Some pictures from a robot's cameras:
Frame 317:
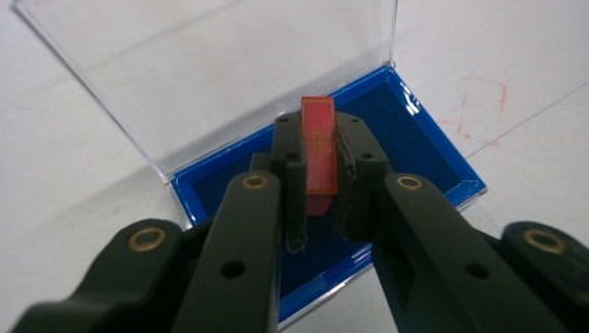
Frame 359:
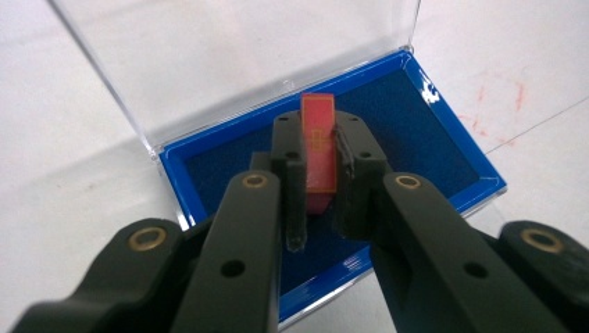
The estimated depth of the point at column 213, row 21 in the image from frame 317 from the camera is 19.4 cm.
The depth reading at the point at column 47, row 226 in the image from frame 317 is 15.1 cm.
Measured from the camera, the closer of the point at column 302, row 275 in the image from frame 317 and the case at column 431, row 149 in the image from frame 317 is the point at column 302, row 275 in the image from frame 317.
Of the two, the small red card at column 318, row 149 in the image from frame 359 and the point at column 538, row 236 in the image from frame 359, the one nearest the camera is the point at column 538, row 236 in the image from frame 359.
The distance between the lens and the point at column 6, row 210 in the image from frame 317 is 15.3 cm.
